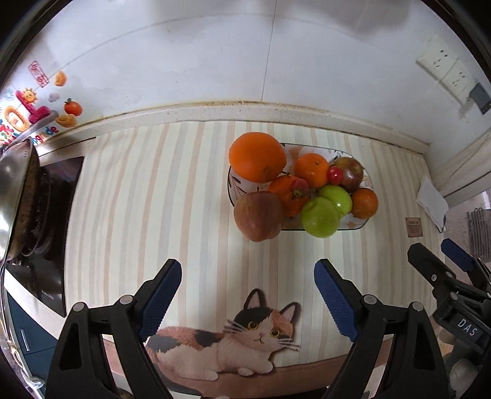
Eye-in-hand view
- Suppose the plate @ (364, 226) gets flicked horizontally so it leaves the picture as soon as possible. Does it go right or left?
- right
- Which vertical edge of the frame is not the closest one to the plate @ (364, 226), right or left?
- left
